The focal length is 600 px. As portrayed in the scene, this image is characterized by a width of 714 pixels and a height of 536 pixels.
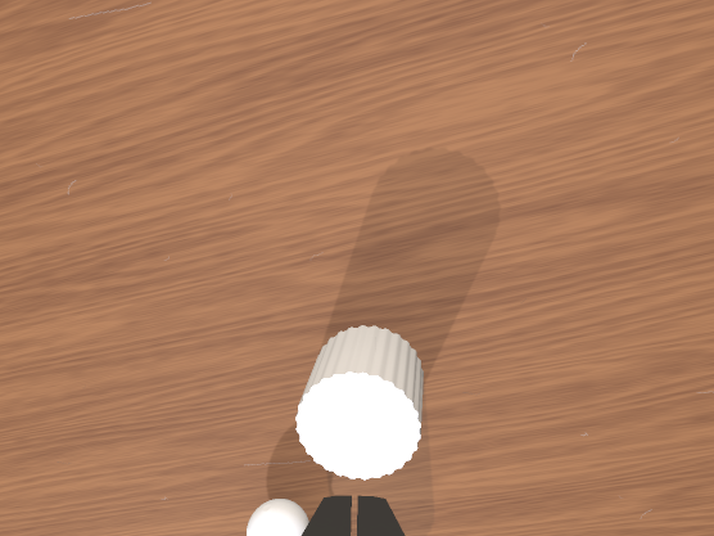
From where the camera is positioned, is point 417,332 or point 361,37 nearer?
point 361,37

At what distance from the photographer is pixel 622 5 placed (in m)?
0.16

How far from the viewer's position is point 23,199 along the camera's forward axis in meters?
0.20

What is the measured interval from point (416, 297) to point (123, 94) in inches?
4.39

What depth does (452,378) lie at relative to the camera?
0.21 meters

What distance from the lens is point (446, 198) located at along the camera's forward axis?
7.30 inches

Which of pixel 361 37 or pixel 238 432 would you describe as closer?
pixel 361 37

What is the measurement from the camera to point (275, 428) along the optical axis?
22.2 centimetres

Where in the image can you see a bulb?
[275, 531]

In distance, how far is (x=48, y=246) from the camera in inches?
8.21

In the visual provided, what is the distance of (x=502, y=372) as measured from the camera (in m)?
0.20

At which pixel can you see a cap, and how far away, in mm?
[362,404], 177 mm

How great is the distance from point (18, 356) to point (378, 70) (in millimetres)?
167

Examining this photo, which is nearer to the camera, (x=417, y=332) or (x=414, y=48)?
(x=414, y=48)

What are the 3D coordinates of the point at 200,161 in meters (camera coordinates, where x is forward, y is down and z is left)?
(0.191, -0.034, 0.049)

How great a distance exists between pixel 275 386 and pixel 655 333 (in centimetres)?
12.9

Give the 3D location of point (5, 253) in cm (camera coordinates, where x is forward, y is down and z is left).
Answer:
(21.2, -0.5, 12.2)

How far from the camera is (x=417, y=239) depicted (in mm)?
191

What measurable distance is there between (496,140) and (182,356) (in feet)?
0.43
